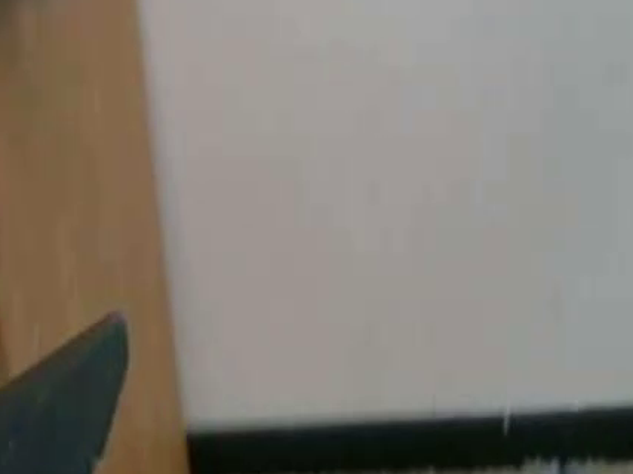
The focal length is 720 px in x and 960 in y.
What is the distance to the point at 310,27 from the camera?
0.677 metres

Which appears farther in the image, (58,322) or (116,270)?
(116,270)

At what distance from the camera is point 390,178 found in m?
0.716

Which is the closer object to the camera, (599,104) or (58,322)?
(58,322)

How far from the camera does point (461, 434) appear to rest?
785 millimetres

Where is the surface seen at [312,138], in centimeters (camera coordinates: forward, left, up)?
(70.6, 0.3, 7.3)

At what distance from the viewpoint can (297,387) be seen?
2.573 feet

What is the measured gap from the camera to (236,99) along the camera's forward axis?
2.289 ft

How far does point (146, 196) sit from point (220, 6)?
14.8 centimetres

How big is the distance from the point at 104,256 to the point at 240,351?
0.230 m

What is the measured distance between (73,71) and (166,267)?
241 millimetres

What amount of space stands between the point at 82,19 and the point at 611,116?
486 millimetres

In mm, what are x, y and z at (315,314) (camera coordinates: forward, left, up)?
(759, 0, -61)

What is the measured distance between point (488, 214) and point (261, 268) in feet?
0.771

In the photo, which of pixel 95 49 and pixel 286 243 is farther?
pixel 286 243

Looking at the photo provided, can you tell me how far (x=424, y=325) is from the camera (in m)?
0.759

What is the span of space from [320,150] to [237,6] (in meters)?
0.128

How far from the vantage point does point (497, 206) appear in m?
0.721

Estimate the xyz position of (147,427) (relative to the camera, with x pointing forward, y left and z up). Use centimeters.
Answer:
(66.1, 15.1, -12.8)

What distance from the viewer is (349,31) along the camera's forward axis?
67.6cm

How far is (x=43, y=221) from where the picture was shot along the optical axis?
1.553 ft

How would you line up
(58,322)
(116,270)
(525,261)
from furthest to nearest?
(525,261) > (116,270) > (58,322)

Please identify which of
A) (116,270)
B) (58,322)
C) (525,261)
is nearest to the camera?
(58,322)
